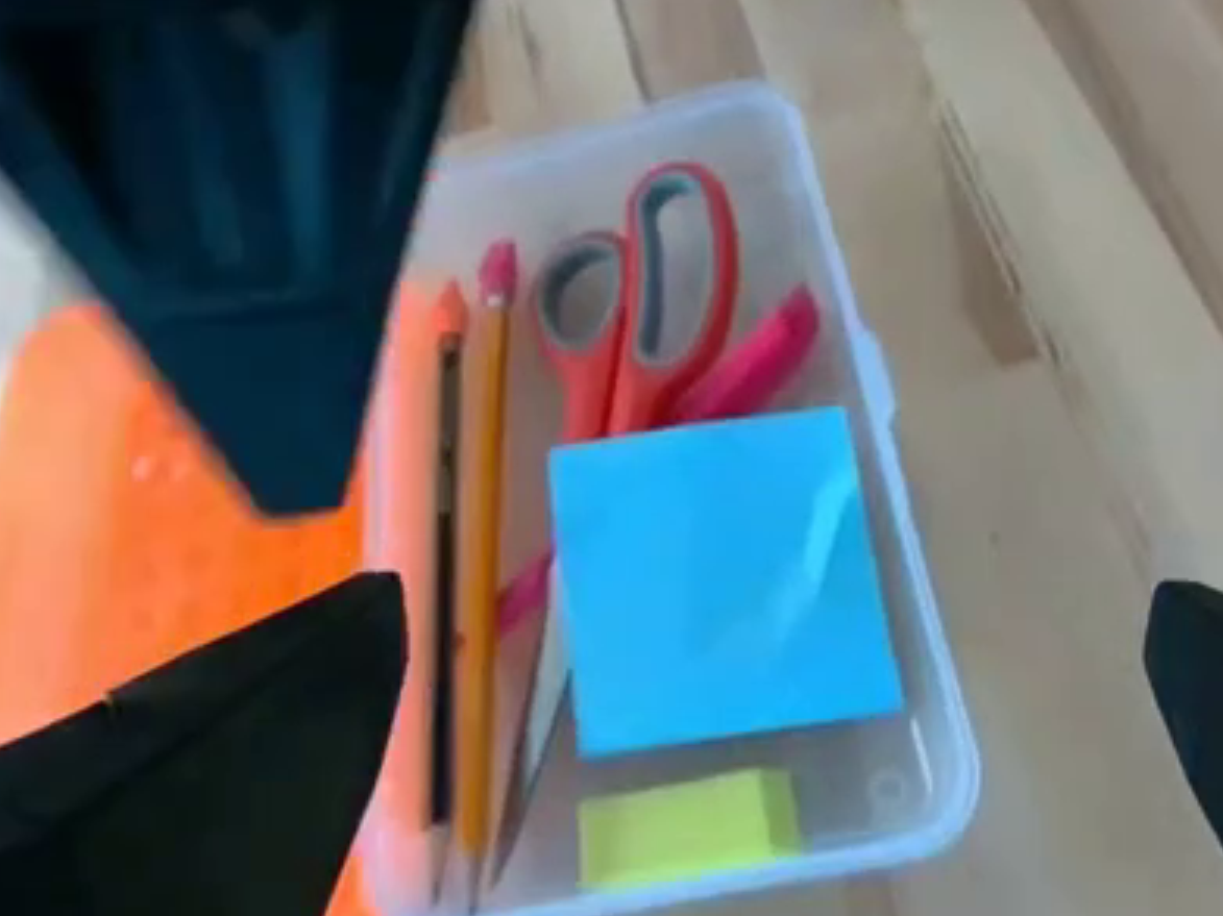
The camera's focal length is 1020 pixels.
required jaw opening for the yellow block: 0.02 m.
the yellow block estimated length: 0.05 m.
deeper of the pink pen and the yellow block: The pink pen.
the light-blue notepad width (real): 0.08 m.
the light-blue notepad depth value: 0.25 m.
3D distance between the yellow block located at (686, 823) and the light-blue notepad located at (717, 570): 0.06 m.
